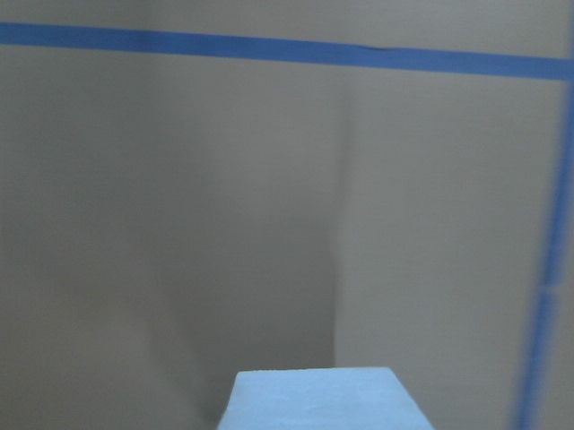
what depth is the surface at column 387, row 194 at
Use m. Approximately 0.190m.
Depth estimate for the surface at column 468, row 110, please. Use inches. 7.4in.
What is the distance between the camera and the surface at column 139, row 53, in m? It's roughly 0.184m from the lens.
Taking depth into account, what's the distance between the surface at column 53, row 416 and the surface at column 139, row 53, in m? The distance is about 0.173m.
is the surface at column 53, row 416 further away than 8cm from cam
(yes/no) Yes
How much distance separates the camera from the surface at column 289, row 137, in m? 0.187m.
